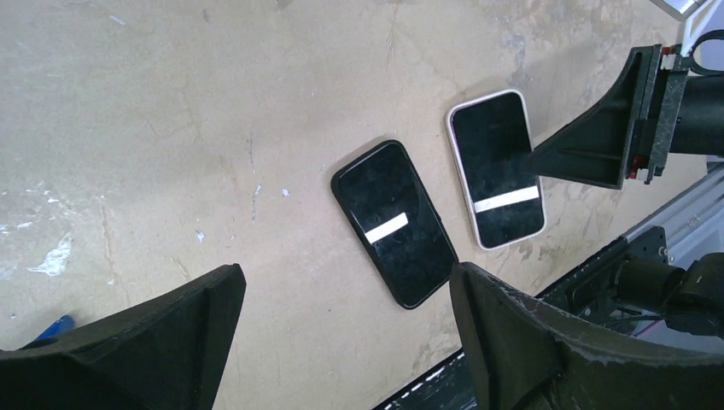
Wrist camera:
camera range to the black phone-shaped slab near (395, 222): 32.7 centimeters.
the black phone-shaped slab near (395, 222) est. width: 7.5 centimeters.
